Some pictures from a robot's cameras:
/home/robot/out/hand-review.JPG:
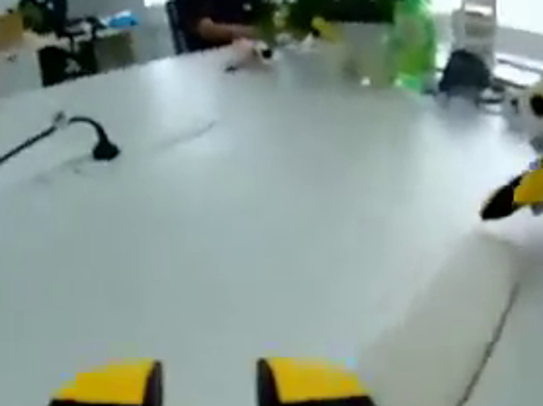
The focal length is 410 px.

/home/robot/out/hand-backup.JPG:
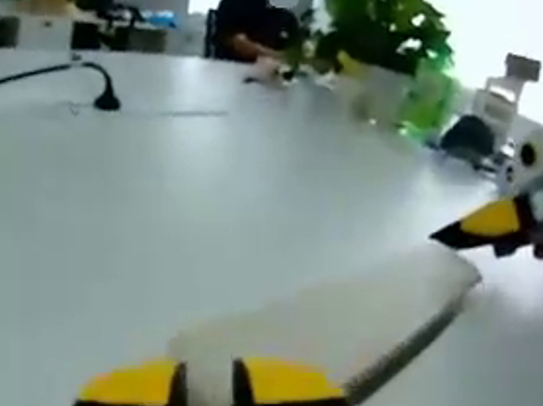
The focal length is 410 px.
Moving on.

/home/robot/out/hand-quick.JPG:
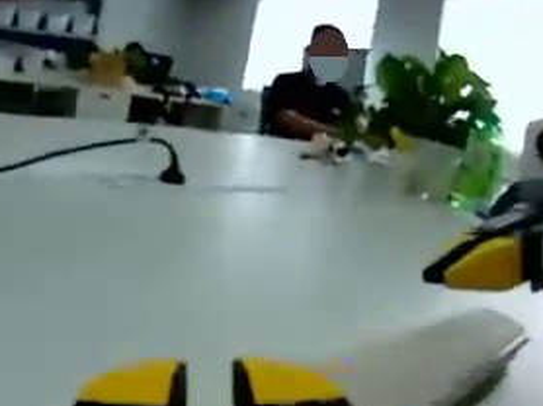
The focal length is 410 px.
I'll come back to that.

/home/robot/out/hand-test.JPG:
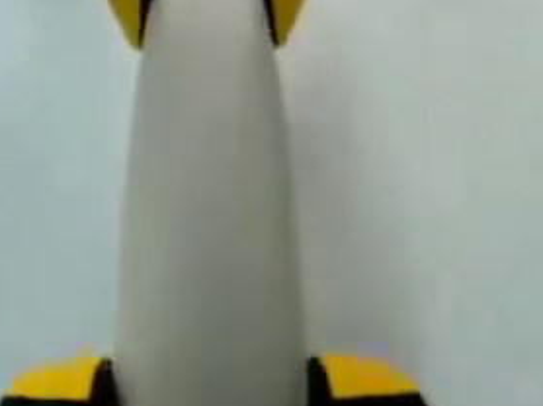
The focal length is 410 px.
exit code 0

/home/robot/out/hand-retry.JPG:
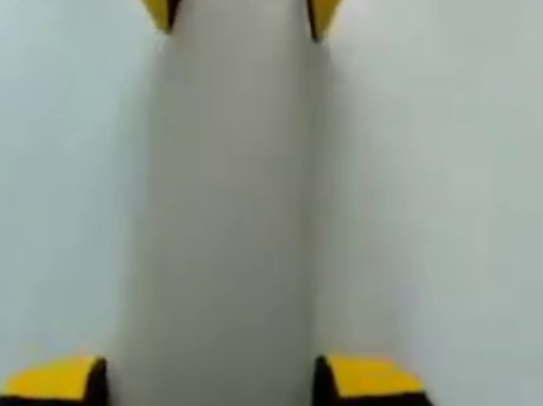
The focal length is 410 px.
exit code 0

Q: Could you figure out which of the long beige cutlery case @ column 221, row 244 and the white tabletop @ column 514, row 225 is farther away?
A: It would be the white tabletop.
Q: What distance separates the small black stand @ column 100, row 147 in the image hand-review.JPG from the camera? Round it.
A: About 19 inches.
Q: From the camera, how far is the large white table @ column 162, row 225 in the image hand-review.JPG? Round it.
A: About 14 inches.
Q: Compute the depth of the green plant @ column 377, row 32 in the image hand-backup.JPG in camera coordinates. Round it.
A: 36 inches from the camera.
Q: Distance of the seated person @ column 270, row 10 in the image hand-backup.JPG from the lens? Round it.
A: 65 inches or so.
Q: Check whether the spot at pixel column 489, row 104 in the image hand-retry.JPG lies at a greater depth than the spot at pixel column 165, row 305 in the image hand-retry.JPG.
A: Yep
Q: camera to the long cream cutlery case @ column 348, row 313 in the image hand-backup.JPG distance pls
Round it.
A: 8 inches or so.
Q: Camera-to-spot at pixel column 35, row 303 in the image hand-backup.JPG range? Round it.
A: That's 7 inches.
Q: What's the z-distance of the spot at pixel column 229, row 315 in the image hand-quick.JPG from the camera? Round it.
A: Approximately 11 inches.
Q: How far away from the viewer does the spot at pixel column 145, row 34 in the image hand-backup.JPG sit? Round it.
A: Its depth is about 118 inches.
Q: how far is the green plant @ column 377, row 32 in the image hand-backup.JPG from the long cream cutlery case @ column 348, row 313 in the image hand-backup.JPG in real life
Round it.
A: About 34 inches, straight-line.
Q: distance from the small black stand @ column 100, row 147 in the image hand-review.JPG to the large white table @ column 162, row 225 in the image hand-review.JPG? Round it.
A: roughly 8 inches
